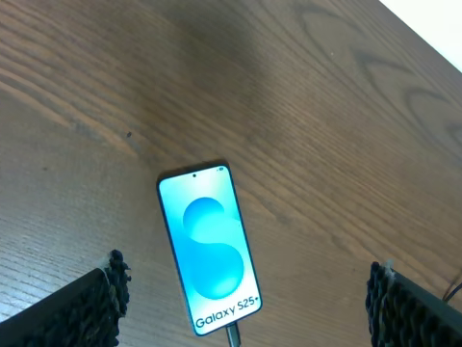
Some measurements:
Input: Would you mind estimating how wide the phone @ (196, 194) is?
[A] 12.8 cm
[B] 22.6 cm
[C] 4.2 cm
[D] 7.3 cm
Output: D
